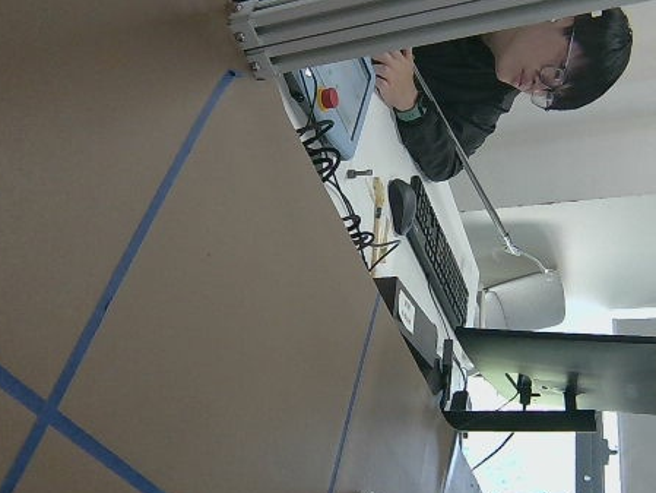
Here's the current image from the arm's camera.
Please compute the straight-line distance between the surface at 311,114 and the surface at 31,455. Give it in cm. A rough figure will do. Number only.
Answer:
65
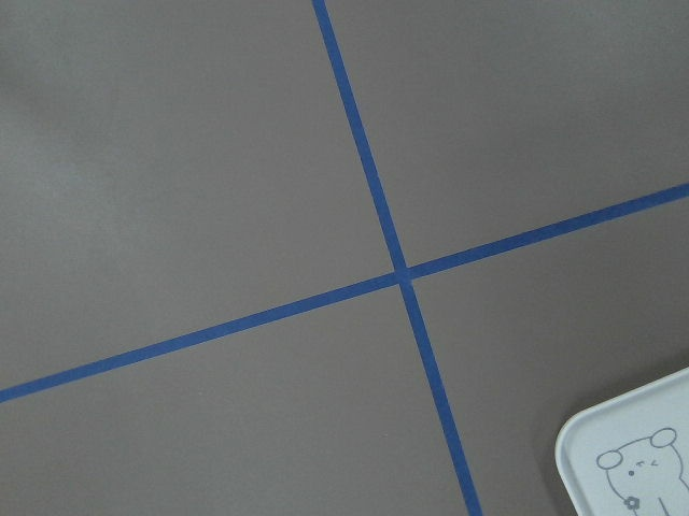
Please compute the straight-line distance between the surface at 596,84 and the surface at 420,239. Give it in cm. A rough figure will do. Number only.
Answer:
18
